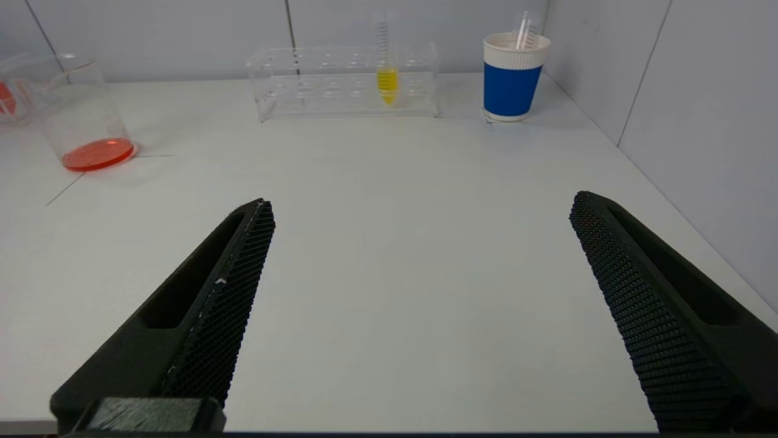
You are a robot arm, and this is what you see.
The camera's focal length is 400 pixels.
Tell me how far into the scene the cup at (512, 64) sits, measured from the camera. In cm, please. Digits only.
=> 45.1
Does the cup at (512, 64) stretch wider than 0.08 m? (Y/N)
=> N
